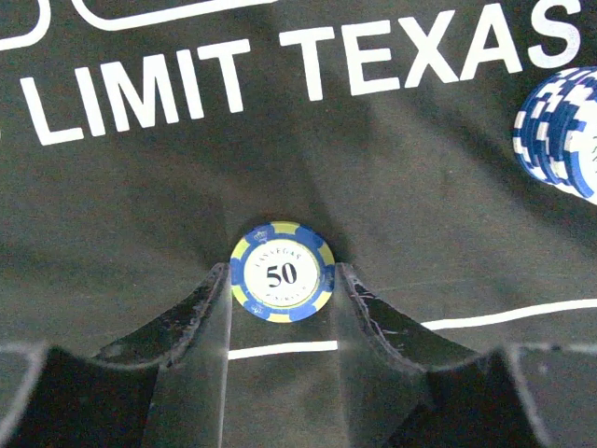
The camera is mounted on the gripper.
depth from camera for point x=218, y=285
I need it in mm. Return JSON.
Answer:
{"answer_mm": 122}
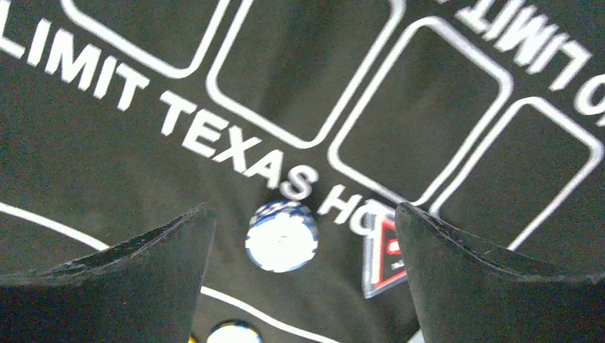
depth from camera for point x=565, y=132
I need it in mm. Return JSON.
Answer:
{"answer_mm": 184}
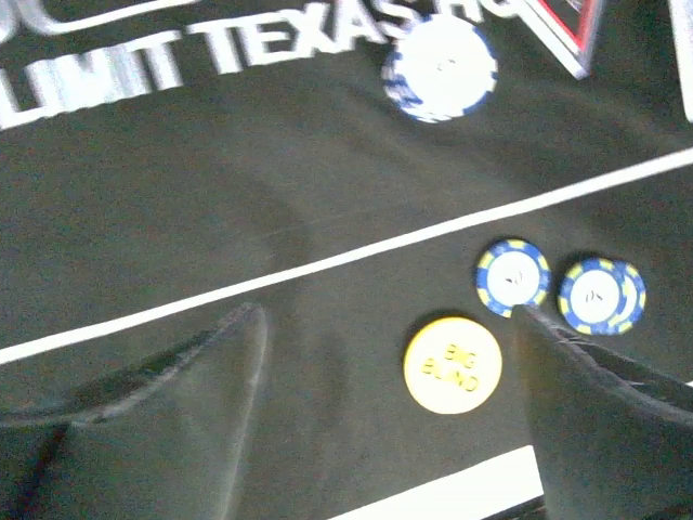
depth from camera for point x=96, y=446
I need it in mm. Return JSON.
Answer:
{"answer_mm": 69}
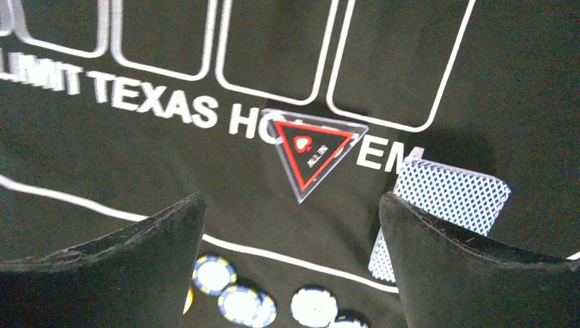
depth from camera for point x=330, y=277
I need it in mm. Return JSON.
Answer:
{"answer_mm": 242}
